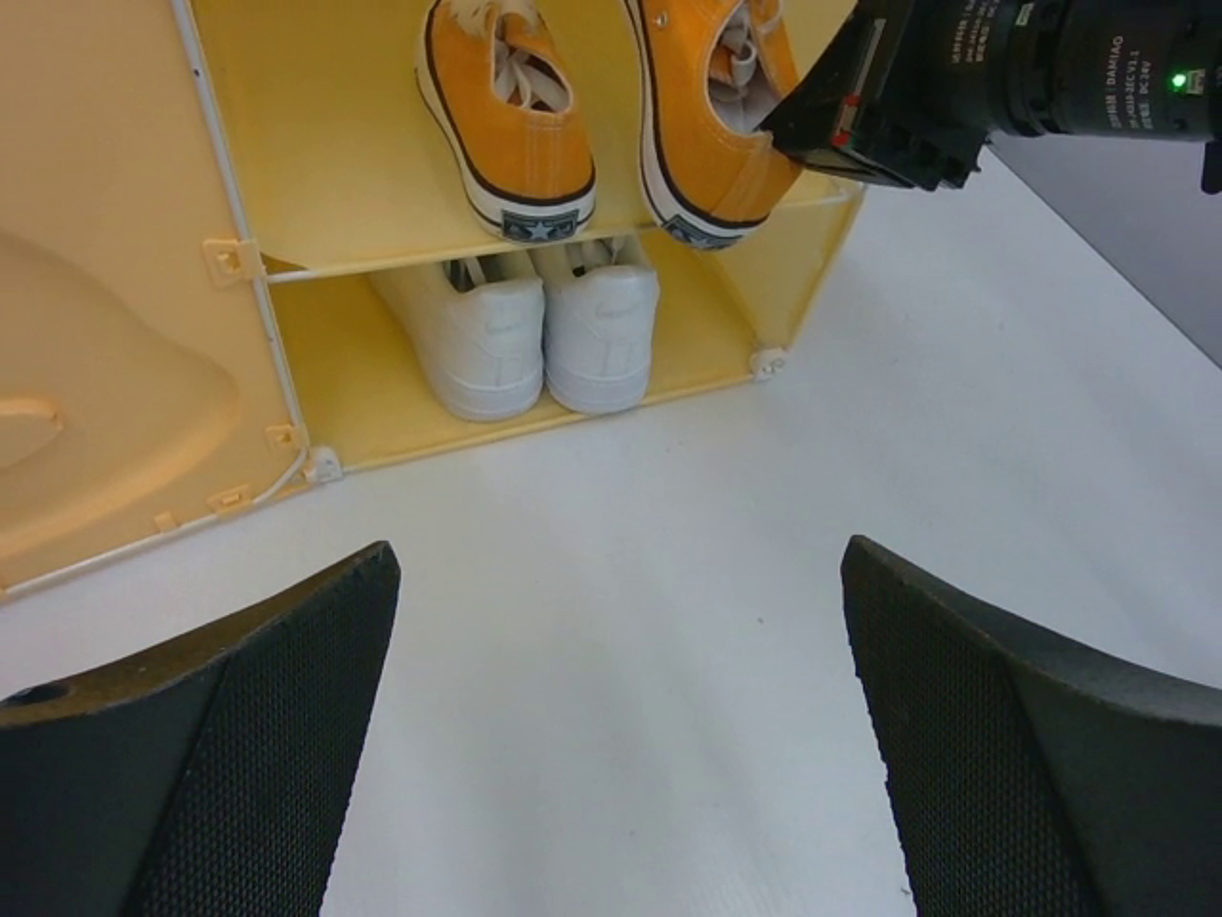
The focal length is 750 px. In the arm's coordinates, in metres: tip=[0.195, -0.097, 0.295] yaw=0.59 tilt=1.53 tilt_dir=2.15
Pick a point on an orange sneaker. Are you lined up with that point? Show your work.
Orange sneaker: at (516, 128)
Going straight down, the gripper lands at: (528, 838)
Gap right in the picture ≈ -0.037 m
Gap up in the picture ≈ 0.259 m
Picture right, in the arm's axes = (cos(yaw), sin(yaw)) = (cos(0.59), sin(0.59)) = (0.831, 0.556)
Picture up, in the arm's axes = (-sin(yaw), cos(yaw)) = (-0.556, 0.831)
Move = gap right × picture right + gap up × picture up = -0.037 × (0.831, 0.556) + 0.259 × (-0.556, 0.831) = (-0.175, 0.195) m
New position = tip + move = (0.195, -0.097) + (-0.175, 0.195) = (0.020, 0.098) m
Distance to move = √((-0.175)² + 0.195²) = 0.262 m
Lined up (within 0.02 m)? 0.262 ≥ 0.02, so no
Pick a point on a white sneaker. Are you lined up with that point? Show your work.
White sneaker: at (600, 285)
Going straight down, the gripper lands at: (528, 838)
Gap right in the picture ≈ 0.016 m
Gap up in the picture ≈ 0.277 m
Picture right, in the arm's axes = (cos(yaw), sin(yaw)) = (cos(0.59), sin(0.59)) = (0.831, 0.556)
Picture up, in the arm's axes = (-sin(yaw), cos(yaw)) = (-0.556, 0.831)
Move = gap right × picture right + gap up × picture up = 0.016 × (0.831, 0.556) + 0.277 × (-0.556, 0.831) = (-0.141, 0.239) m
New position = tip + move = (0.195, -0.097) + (-0.141, 0.239) = (0.054, 0.142) m
Distance to move = √((-0.141)² + 0.239²) = 0.277 m
Lined up (within 0.02 m)? 0.277 ≥ 0.02, so no
